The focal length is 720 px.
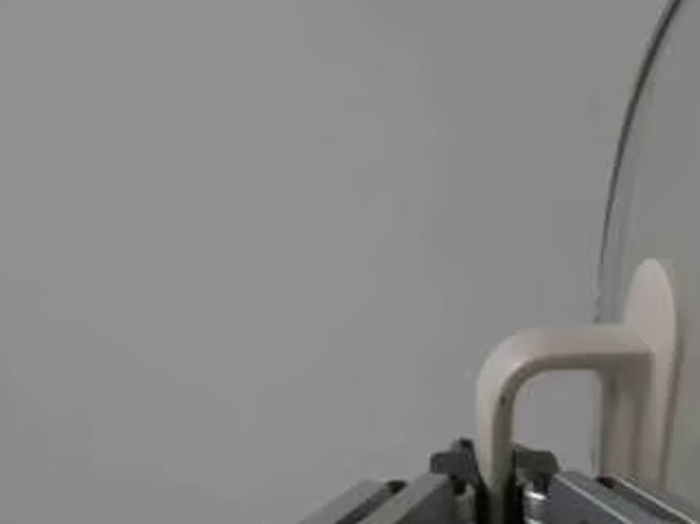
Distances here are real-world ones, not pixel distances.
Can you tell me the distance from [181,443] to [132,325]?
11.2 cm

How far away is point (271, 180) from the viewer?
0.586 m

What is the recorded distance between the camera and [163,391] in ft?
2.129

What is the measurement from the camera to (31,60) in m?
0.618

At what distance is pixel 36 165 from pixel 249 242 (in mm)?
190

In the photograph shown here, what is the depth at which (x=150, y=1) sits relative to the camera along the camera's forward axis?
58.3cm

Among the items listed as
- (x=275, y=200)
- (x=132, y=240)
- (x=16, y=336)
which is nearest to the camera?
(x=275, y=200)

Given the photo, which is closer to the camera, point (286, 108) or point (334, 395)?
point (286, 108)

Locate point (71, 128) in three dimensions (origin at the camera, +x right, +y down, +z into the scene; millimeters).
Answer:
(-222, -107, 622)

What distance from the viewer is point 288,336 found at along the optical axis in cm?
60.9

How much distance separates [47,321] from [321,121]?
0.304 meters

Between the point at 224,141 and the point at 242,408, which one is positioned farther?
the point at 242,408

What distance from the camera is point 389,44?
0.540 meters

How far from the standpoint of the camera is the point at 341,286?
1.931 ft

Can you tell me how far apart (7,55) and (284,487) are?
1.380ft

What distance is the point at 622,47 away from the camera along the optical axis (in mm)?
498

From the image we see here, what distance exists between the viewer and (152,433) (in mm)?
661

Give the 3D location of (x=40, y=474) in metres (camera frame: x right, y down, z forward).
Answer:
(-0.280, 0.195, 0.695)

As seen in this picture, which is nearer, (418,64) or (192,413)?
(418,64)

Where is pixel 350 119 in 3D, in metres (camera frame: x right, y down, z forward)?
(0.002, -0.108, 0.559)

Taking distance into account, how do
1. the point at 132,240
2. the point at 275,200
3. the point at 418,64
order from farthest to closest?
1. the point at 132,240
2. the point at 275,200
3. the point at 418,64

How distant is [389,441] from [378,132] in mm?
256

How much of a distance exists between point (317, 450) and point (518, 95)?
1.110 feet
